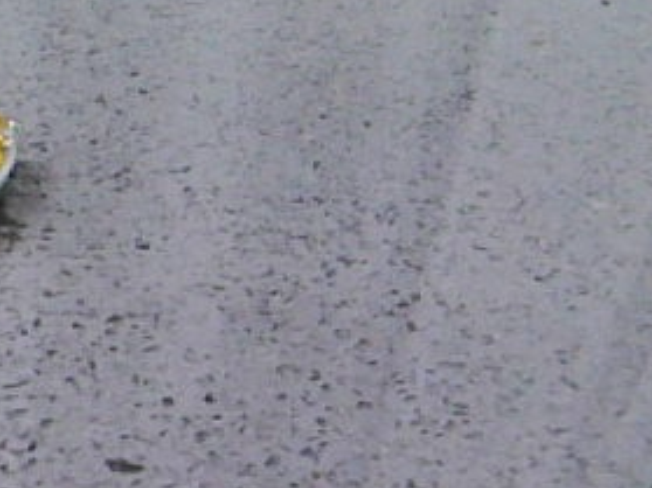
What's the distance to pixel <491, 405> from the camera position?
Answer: 218 millimetres.
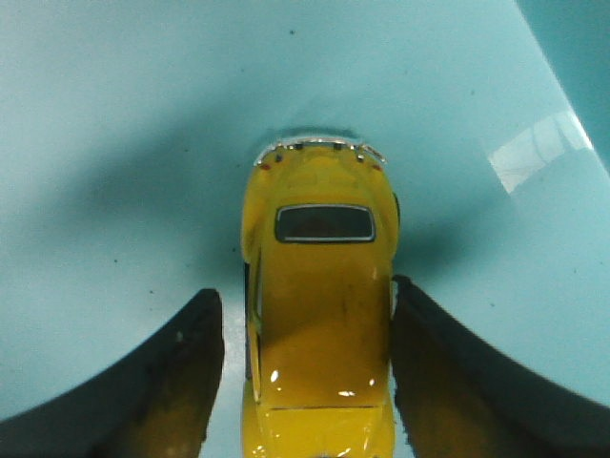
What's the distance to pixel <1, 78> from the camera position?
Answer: 136 millimetres.
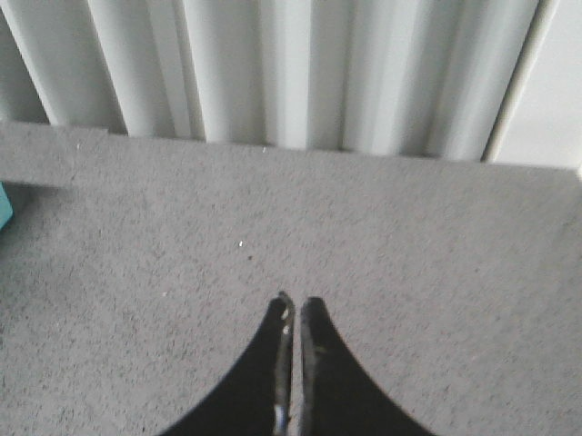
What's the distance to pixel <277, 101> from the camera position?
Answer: 642 millimetres.
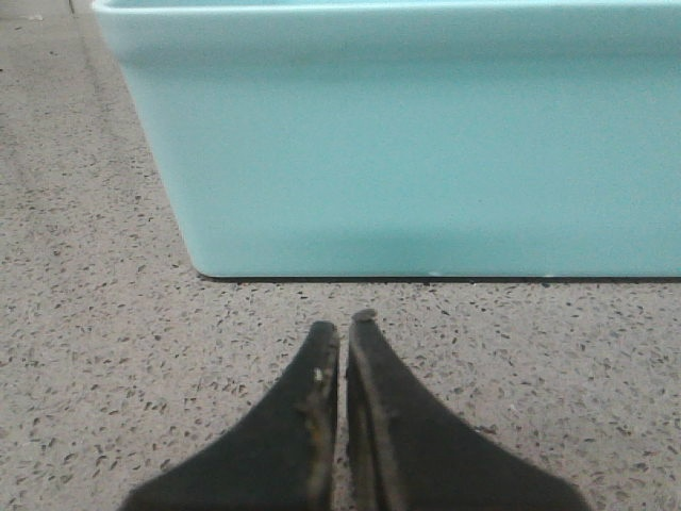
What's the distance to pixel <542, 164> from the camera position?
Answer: 167 millimetres.
